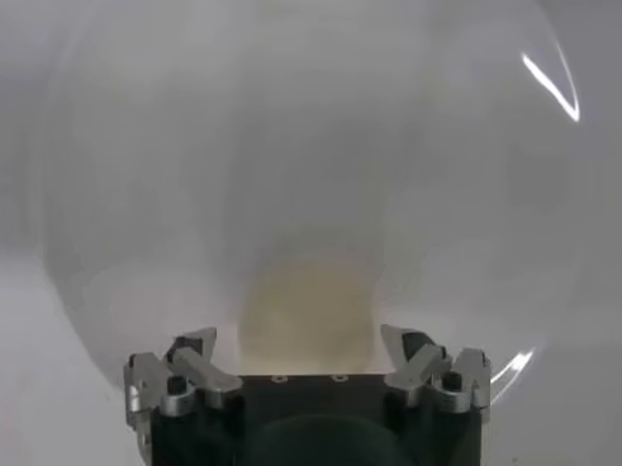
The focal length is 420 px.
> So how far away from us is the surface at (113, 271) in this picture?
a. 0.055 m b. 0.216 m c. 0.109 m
b
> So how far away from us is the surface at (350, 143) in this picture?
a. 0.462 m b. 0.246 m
b
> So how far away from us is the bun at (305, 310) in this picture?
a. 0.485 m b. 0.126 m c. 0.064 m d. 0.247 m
d
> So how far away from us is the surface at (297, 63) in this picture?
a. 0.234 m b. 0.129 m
a
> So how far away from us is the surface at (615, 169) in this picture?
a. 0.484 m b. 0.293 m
b
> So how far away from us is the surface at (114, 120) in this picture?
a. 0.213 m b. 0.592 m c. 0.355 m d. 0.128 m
a
